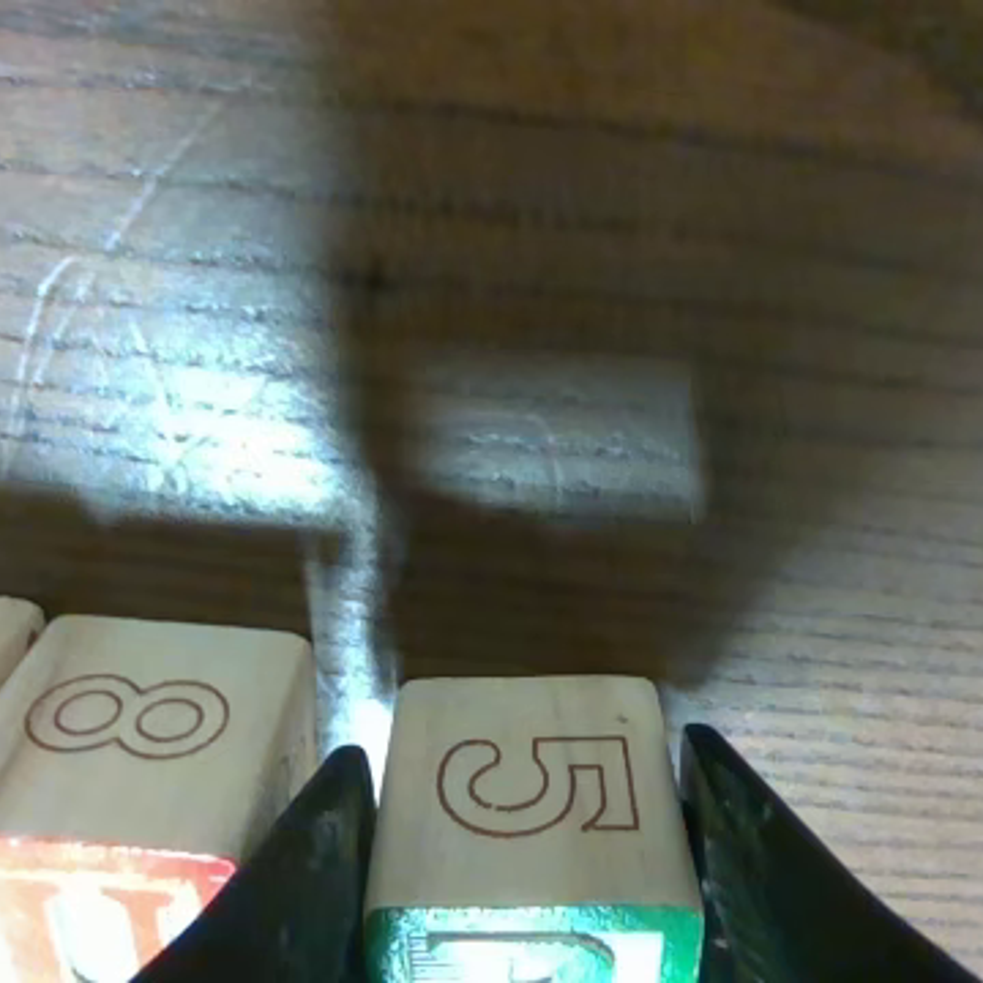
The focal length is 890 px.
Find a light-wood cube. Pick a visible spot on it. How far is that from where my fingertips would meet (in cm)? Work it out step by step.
Where the fingertips would meet: pixel (503, 812), depth ≈ 9.5 cm
Light-wood cube: pixel (533, 872), depth ≈ 7.8 cm
Ahead = object depth - fingertip depth = 7.8 - 9.5 = -1.7 cm
Right of the fingertips ≈ 0.3 cm
Down from the fingertips ≈ -0.1 cm
Straight-line distance = √(ahead² + right² + down²) = √((-1.7)² + 0.3² + (-0.1)²) = 1.7 cm
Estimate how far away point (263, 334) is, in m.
0.084
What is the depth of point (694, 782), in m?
0.085
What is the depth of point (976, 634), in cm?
9.9
